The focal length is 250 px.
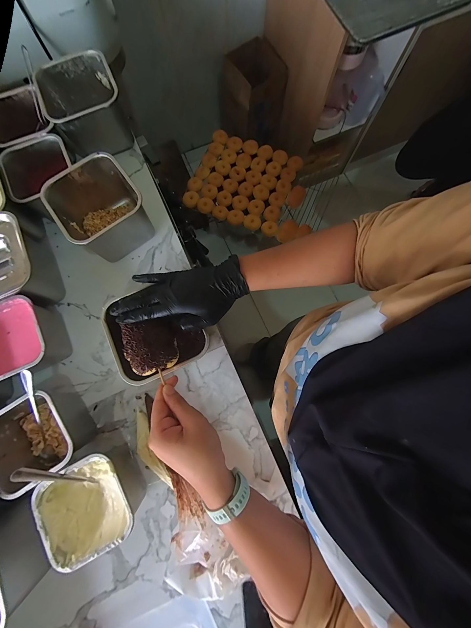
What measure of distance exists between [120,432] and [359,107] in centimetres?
151.4

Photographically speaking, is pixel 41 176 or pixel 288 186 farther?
pixel 288 186

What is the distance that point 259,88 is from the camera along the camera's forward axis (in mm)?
1063

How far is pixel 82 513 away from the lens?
37.4 cm

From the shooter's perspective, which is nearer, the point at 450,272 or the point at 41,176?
the point at 450,272

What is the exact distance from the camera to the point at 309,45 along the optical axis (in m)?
0.93

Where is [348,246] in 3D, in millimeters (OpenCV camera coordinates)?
(146, -87, 322)

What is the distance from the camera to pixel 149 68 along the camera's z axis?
1.06 metres

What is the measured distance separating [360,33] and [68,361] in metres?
1.13

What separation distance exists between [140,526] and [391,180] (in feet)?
6.41

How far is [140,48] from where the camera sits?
1.00 m

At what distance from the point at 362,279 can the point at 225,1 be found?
4.532 feet

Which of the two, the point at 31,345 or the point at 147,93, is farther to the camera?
the point at 147,93

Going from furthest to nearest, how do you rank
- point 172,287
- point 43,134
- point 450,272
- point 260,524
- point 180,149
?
point 180,149 → point 43,134 → point 172,287 → point 260,524 → point 450,272

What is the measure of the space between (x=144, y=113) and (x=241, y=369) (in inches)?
53.09

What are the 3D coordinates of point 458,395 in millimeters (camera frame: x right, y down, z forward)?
(126, 46, 141)

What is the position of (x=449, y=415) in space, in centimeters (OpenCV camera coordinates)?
(12.3, 5.8, 14.3)

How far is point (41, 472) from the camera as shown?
1.097 ft

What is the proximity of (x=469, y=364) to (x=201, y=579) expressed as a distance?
0.50 m

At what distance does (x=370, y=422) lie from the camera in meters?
0.17

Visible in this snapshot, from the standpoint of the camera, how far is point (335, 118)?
3.721 ft

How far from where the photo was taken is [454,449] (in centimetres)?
13.9

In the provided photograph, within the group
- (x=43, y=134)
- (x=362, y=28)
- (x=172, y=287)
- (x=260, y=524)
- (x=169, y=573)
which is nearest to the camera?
(x=260, y=524)
